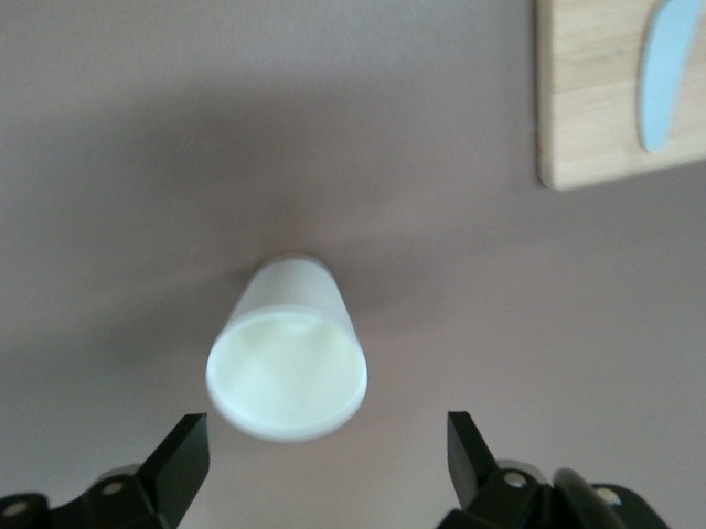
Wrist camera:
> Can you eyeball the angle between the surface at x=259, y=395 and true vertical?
14°
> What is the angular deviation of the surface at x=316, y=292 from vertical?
5°
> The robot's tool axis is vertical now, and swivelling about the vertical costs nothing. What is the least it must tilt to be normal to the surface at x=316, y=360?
75°
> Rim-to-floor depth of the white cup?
0.070 meters
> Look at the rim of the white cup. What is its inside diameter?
0.073 meters
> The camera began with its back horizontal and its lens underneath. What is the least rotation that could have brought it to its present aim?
26°
